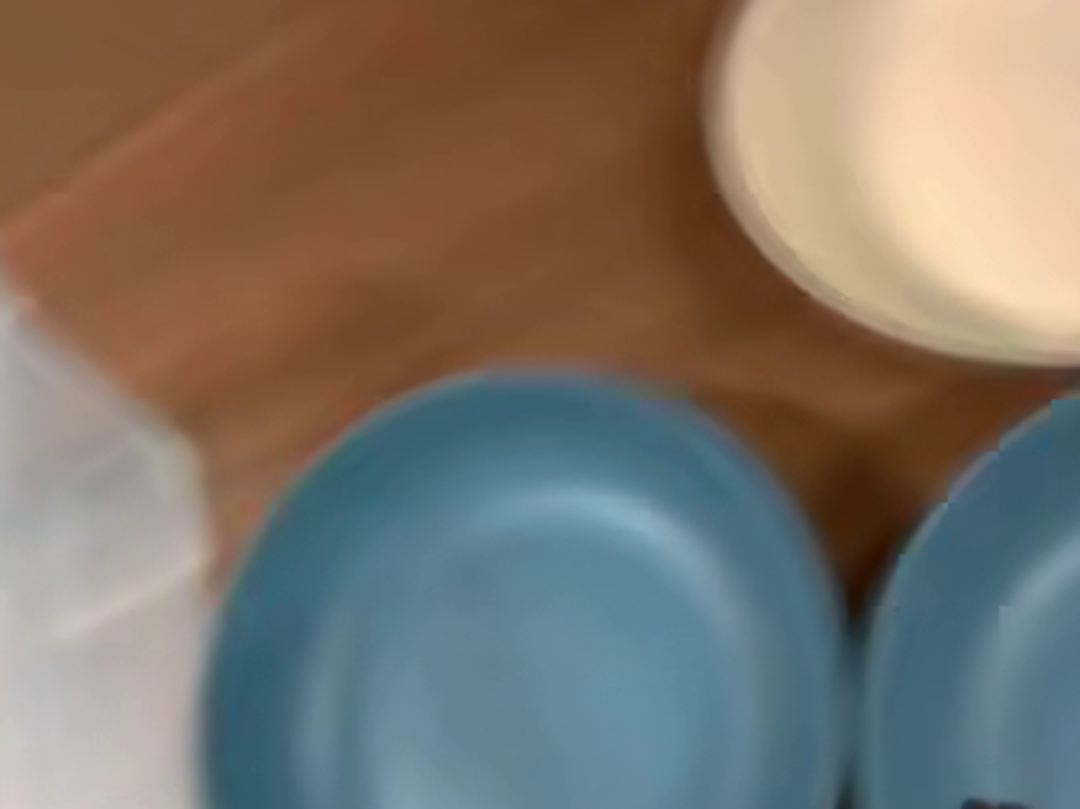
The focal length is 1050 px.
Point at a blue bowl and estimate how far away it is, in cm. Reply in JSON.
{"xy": [530, 701], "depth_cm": 34.3}
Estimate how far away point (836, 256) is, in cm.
33.2
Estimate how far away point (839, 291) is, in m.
0.312
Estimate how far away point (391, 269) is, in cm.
43.2
